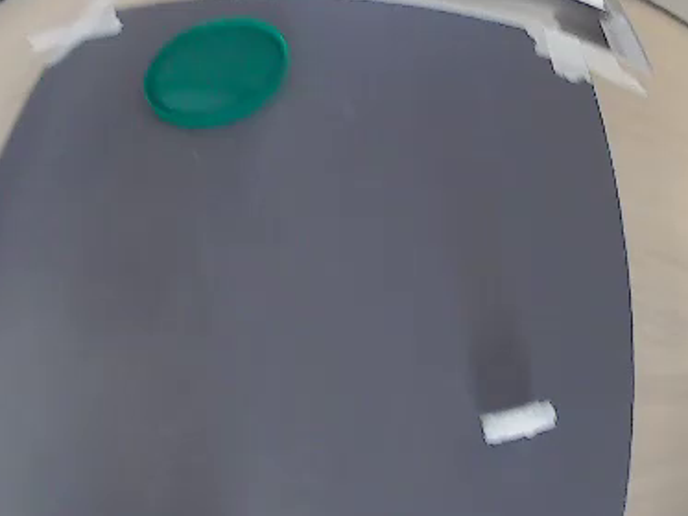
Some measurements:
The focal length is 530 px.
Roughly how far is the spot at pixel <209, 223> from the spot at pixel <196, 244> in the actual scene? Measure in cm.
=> roughly 1.2cm
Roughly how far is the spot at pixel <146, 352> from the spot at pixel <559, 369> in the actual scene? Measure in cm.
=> roughly 19.0cm
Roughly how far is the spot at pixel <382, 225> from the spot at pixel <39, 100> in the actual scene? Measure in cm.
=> roughly 26.4cm
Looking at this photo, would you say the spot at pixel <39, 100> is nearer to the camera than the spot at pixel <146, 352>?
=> nope
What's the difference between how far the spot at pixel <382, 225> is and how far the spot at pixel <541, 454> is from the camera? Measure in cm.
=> It's 3.6cm deeper.
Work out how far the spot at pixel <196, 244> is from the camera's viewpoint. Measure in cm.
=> I'd say 23.5cm.
